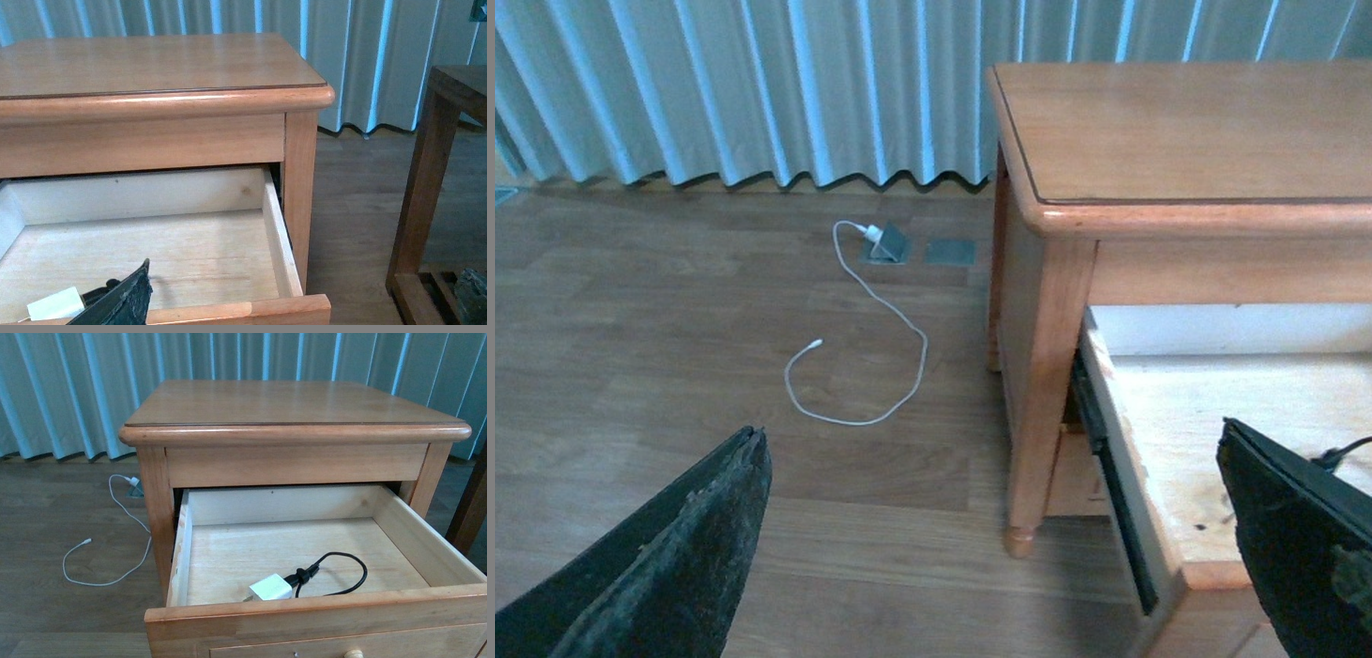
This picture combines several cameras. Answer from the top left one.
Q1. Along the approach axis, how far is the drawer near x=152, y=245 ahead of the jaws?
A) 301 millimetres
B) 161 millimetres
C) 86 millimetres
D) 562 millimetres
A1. A

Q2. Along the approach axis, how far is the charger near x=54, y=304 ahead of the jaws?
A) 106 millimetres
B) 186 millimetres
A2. B

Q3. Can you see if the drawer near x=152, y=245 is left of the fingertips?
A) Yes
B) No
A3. A

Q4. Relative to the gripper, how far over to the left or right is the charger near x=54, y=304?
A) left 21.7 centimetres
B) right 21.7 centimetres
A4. A

